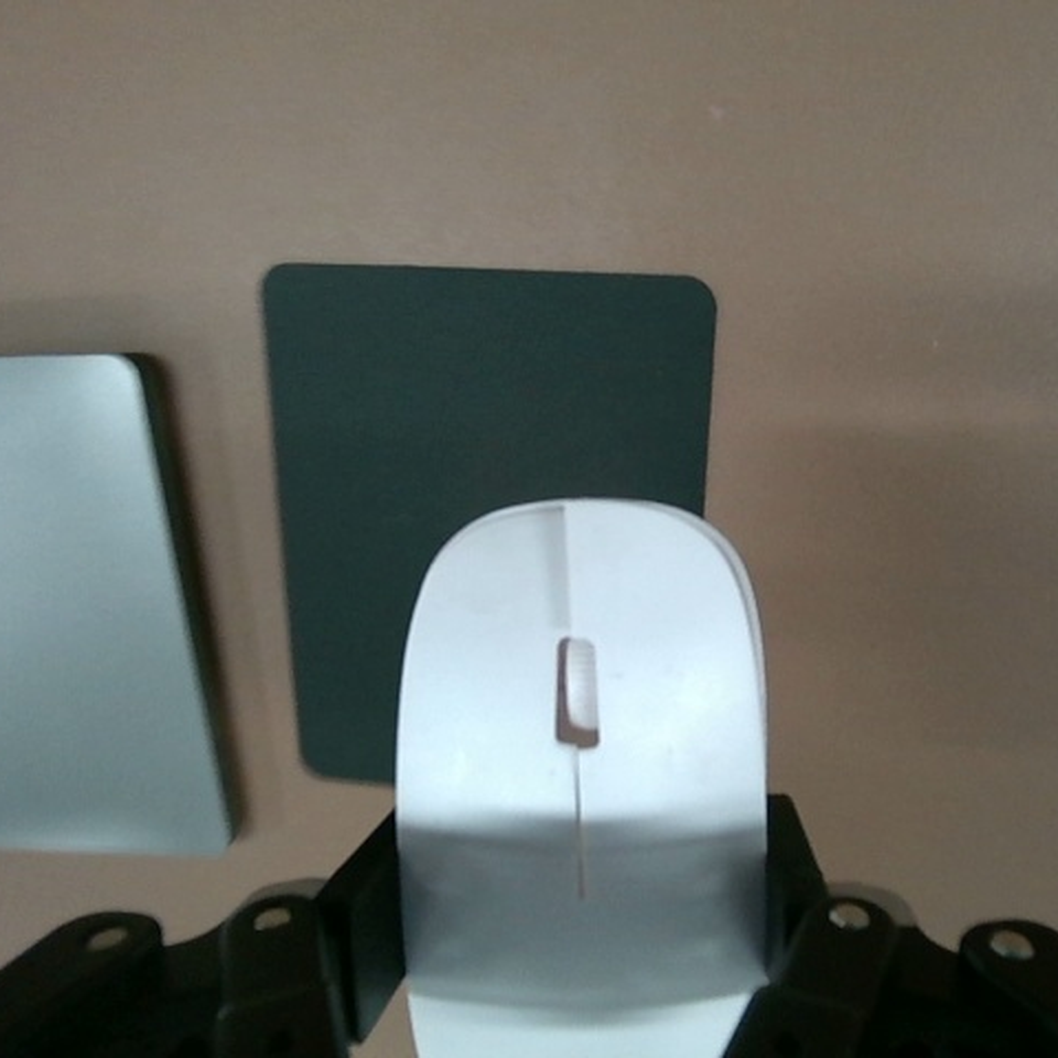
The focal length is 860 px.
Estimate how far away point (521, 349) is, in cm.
30.1
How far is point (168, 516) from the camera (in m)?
0.324
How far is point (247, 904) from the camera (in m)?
0.116
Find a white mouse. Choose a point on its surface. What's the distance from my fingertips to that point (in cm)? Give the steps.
Where the fingertips would meet: at (594, 861), depth ≈ 16.4 cm
White mouse: at (580, 739), depth ≈ 13.5 cm
Ahead = object depth - fingertip depth = 13.5 - 16.4 = -2.9 cm
Right of the fingertips ≈ 0.0 cm
Down from the fingertips ≈ -3.0 cm
Distance = √(ahead² + right² + down²) = √((-2.9)² + 0.0² + (-3.0)²) = 4.2 cm
